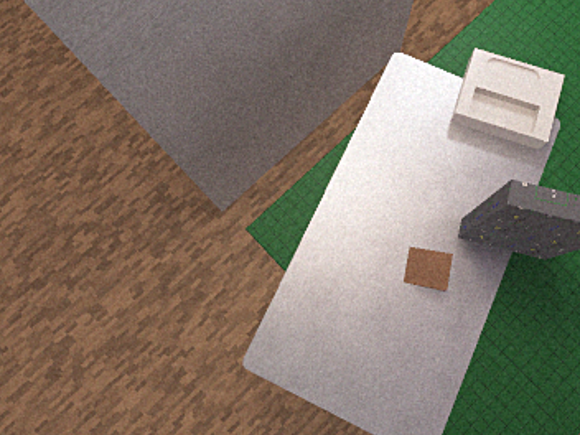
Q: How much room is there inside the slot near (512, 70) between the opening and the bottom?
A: About 0.6 cm
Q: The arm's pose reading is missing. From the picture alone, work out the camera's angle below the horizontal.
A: About 78 degrees
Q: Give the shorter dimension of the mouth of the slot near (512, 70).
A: About 2.8 cm
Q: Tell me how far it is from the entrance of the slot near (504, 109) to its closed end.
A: About 2.1 cm
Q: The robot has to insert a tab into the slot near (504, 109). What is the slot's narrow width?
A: About 5.1 cm
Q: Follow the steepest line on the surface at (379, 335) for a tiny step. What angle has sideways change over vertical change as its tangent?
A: About 90 degrees
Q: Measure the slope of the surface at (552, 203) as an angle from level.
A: About 0 degrees
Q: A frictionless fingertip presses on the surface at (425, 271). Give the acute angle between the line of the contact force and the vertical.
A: About 17 degrees
